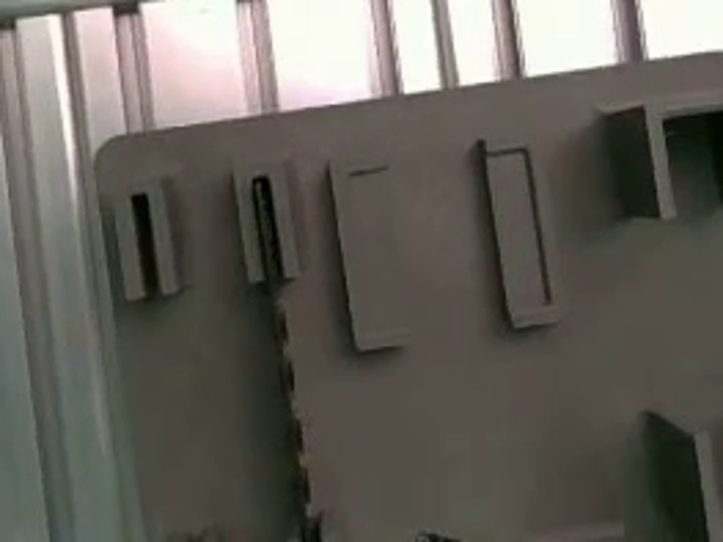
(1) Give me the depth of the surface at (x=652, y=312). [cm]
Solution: 34.8 cm
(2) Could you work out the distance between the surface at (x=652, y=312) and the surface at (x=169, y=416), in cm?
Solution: 15.4 cm
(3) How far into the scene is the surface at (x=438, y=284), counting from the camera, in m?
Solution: 0.344 m
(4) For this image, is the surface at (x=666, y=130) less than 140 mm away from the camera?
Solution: no
